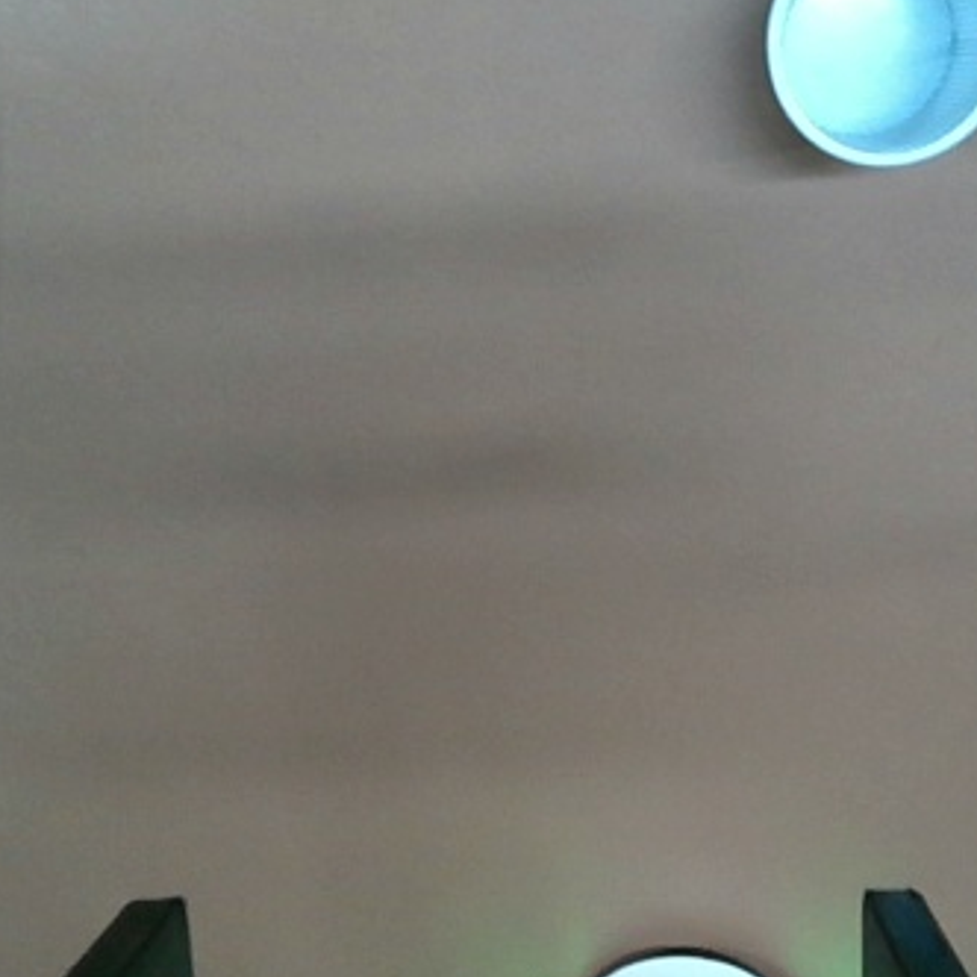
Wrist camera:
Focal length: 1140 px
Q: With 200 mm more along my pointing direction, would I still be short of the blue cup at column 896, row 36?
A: Yep.
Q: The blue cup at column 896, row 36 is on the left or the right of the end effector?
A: right
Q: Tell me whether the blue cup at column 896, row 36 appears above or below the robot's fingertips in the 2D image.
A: Above.
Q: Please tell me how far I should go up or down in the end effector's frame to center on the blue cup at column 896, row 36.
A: Up 222 mm.
